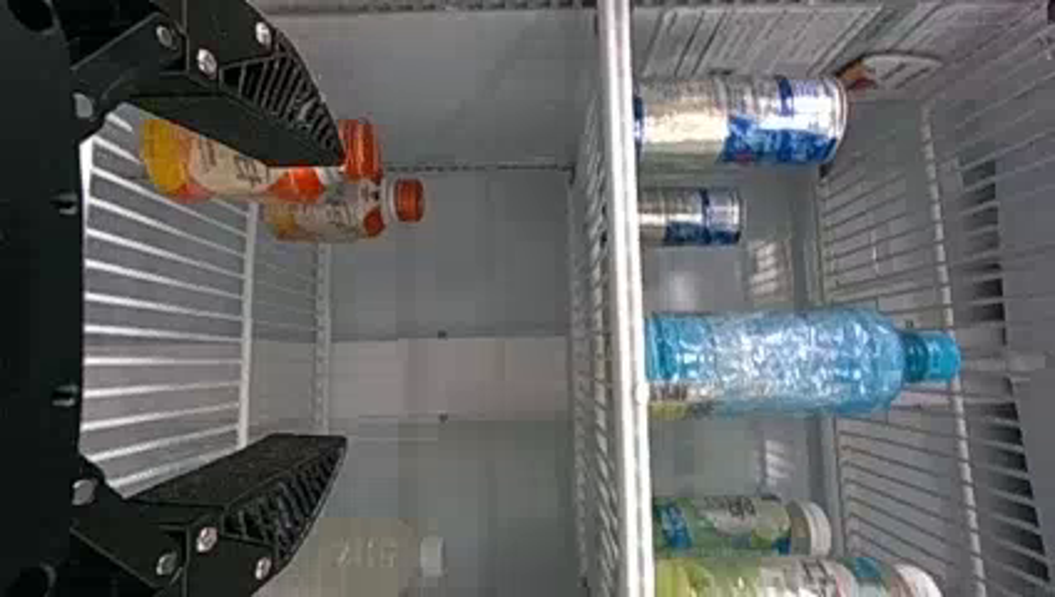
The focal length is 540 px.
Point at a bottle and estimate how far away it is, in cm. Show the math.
Location: (824, 359)
Endpoints: (801, 315), (803, 412)
Size in pixels = √((803 − 801)² + (412 − 315)²) = 97 px
Real size ≈ 5.6 cm
Distance = focal length × real size / size in pixels = 540 × 5.6 / 97 = 31.2 cm
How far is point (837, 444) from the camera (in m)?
0.572
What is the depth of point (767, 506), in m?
0.426
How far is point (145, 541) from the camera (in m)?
0.093
